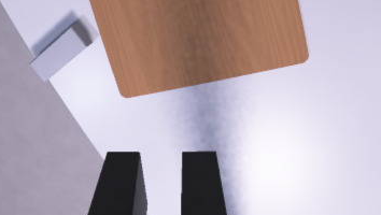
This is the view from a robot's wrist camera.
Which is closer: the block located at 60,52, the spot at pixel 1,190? The block located at 60,52
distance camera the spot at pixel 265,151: Approximately 20.8 inches
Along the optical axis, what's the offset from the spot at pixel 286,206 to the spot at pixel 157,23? Approximately -3.6 inches
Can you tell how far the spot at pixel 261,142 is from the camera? Approximately 20.6 inches
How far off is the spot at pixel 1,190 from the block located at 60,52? Approximately 47.6 inches
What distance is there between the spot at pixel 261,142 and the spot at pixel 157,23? Approximately 7.8 inches
